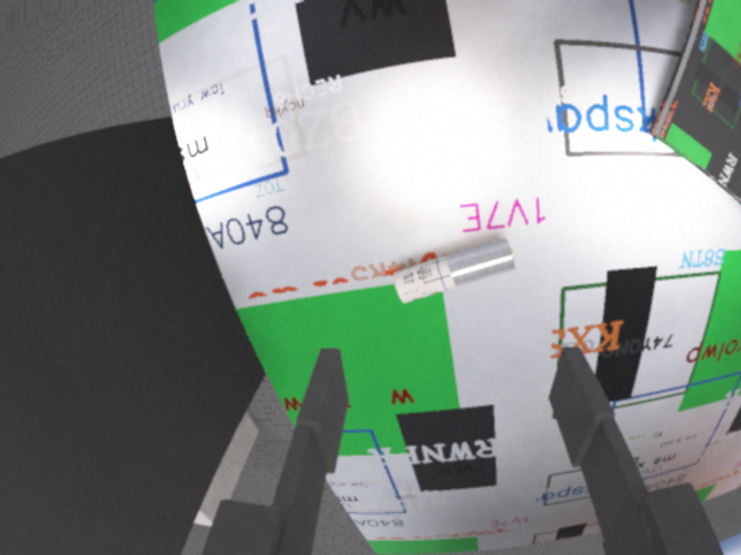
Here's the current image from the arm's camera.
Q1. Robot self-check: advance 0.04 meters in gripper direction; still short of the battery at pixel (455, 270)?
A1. Yes.

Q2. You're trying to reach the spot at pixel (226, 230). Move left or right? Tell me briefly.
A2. Left for the spot at pixel (226, 230).

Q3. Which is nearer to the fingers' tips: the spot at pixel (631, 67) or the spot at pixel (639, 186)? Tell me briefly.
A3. The spot at pixel (639, 186) sits closer.

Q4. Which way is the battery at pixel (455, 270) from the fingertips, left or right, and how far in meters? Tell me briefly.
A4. For the battery at pixel (455, 270): 0.007 meters right.

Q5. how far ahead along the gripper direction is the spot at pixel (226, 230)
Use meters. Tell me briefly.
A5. Approximately 0.104 meters.

